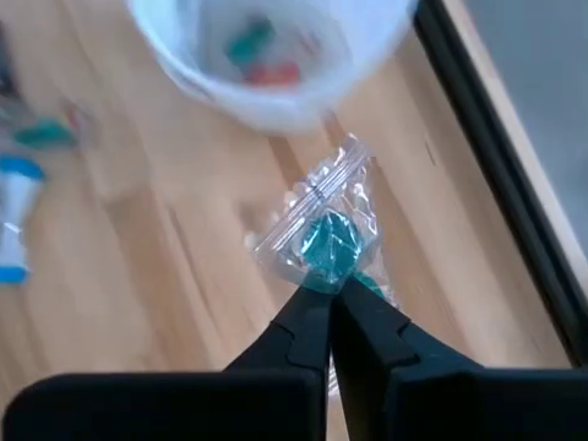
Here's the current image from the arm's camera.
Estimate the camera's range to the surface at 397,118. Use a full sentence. The surface at 397,118 has a depth from the camera of 30.7cm.
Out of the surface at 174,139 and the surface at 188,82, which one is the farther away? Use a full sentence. Of the two, the surface at 174,139 and the surface at 188,82, the farther is the surface at 174,139.
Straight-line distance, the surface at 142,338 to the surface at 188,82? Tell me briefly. The surface at 142,338 and the surface at 188,82 are 19.1cm apart.
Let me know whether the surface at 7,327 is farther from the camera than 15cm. yes
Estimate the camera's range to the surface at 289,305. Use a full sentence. Along the camera's viewing axis, the surface at 289,305 is 8.3cm out.
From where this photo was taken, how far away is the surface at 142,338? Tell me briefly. From the lens, the surface at 142,338 is about 29.3cm away.
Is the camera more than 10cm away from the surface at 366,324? no
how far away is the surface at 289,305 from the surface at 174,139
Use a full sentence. In the real scene, the surface at 174,139 and the surface at 289,305 are separated by 25.5cm, point to point.
